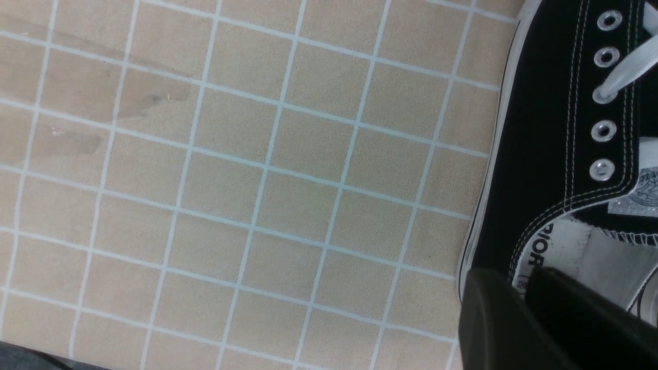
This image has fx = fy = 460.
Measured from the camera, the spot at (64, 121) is 29.5 centimeters away.
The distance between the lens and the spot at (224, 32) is 28.5 centimeters.
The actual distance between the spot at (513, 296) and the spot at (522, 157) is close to 15.4 centimeters.
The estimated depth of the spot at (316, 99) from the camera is 28.8 centimeters.
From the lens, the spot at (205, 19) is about 28.5 centimeters away.
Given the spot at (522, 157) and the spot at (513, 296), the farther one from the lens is the spot at (522, 157).
